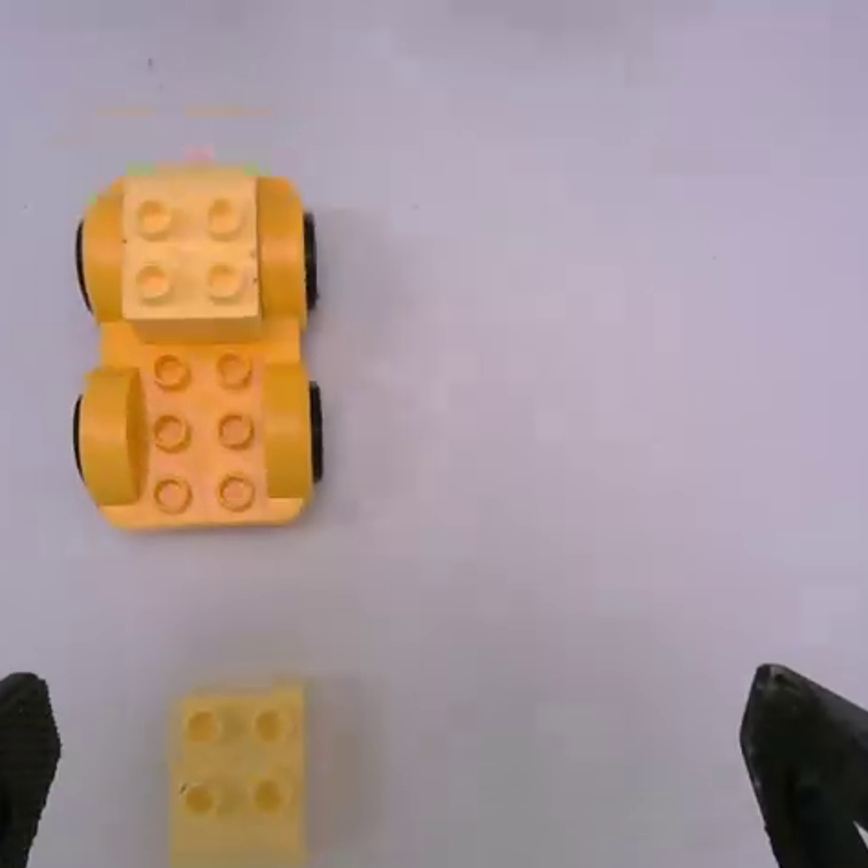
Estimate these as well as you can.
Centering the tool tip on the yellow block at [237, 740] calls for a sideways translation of 4 cm left.
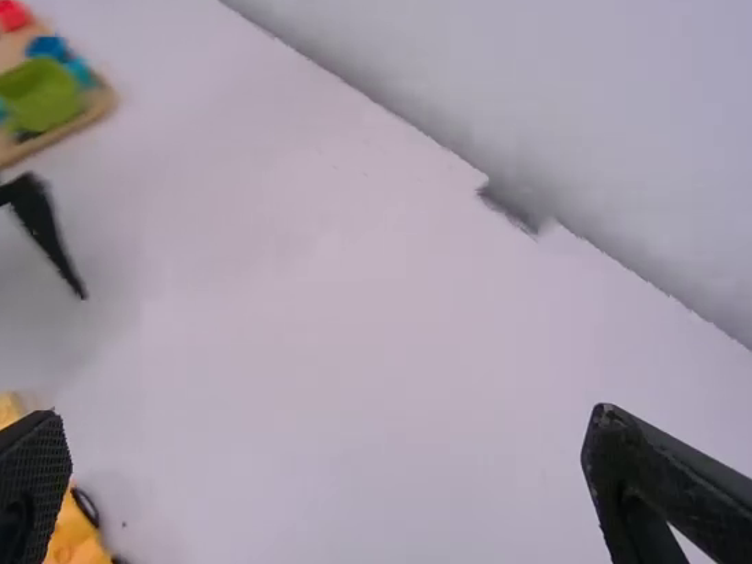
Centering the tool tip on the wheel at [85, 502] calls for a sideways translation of 15 cm left.
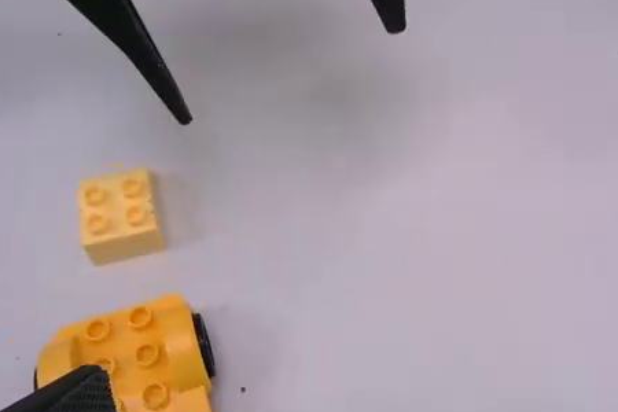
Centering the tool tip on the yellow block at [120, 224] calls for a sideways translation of 11 cm left.
